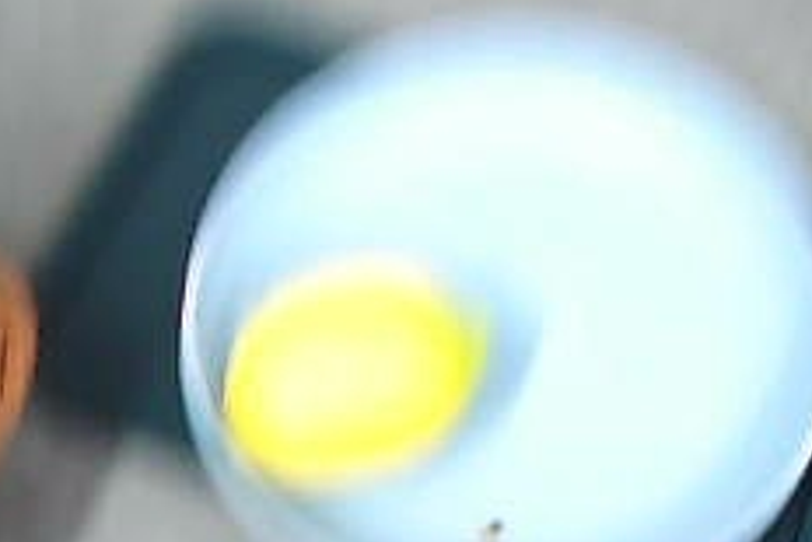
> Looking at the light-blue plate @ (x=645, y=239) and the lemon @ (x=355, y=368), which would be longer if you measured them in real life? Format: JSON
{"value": "light-blue plate"}
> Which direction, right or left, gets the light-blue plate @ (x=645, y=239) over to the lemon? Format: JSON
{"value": "left"}
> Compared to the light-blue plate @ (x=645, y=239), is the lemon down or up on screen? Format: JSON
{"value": "down"}
